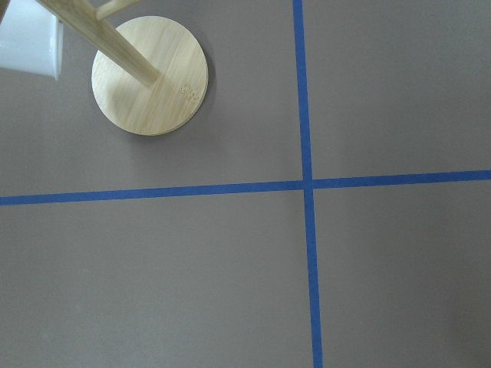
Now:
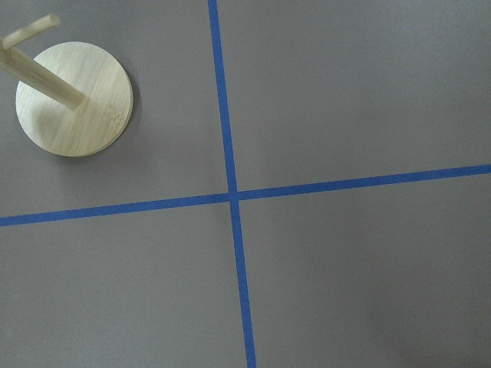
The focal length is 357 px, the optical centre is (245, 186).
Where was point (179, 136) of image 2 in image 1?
[254, 118]
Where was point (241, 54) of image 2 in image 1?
[324, 31]
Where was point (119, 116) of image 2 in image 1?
[194, 95]
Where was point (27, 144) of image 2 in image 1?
[100, 120]
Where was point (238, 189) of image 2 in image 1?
[314, 177]
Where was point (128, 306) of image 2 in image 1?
[194, 289]
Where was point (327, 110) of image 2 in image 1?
[417, 96]
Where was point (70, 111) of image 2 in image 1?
[145, 88]
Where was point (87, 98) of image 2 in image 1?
[162, 75]
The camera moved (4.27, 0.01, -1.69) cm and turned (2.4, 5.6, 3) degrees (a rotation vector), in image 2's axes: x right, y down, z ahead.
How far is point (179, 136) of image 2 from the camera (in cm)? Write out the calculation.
Match in image 1: (254, 118)
Lens distortion: small
Without the rotation = (254, 118) rotated by (-2.4, -5.6, -3) degrees = (216, 134)
Disparity in x = 216 - 179 = 37 px
Pixels from centre = 216 - 245 = -29 px
Depth = (focal length * move right - pixels from centre * move ahead) / disparity = (357 * 4.27 - (-29) * (-1.69)) / 37 = (1524.39 - 49.01) / 37 = 1475.38 / 37 = 39.9 cm
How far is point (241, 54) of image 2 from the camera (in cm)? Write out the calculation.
Match in image 1: (324, 31)
Lens distortion: small
Without the rotation = (324, 31) rotated by (-2.4, -5.6, -3) degrees = (280, 48)
Disparity in x = 280 - 241 = 39 px
Pixels from centre = 280 - 245 = 35 px
Depth = (focal length * move right - pixels from centre * move ahead) / disparity = (357 * 4.27 - 35 * (-1.69)) / 39 = (1524.39 - (-59.15)) / 39 = 1583.54 / 39 = 40.6 cm
